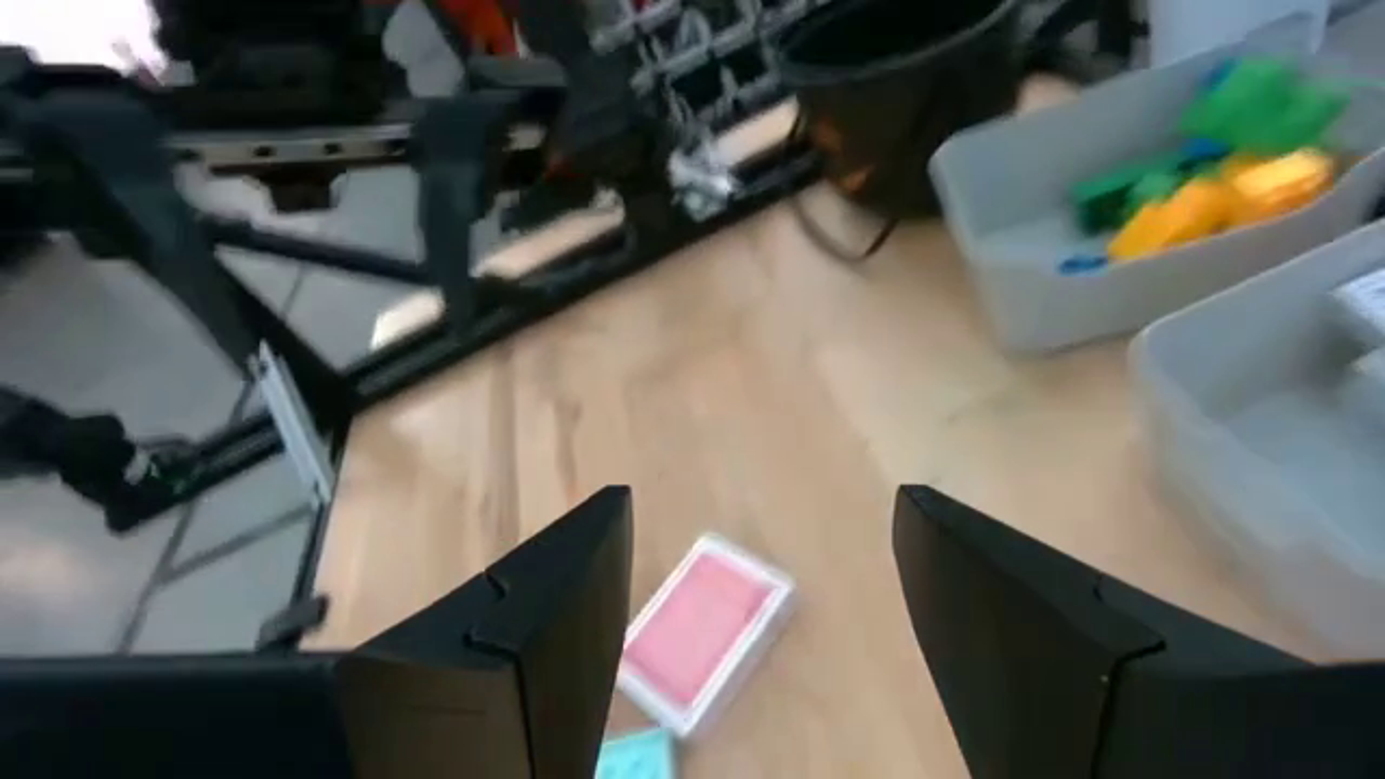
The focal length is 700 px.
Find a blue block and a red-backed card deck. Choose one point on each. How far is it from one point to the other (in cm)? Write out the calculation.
Blue block: at (632, 747), depth ≈ 33.5 cm
Red-backed card deck: at (704, 628), depth ≈ 35.6 cm
Offset in the image plane ≈ 6.1 cm
Depth offset = 35.6 - 33.5 = 2.1 cm
Straight-line distance = √(offset in the image plane² + depth offset²) = √(6.1² + 2.1²) = 6.5 cm
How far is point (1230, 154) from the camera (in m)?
0.37
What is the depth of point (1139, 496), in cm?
33.0
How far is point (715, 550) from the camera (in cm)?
38.6
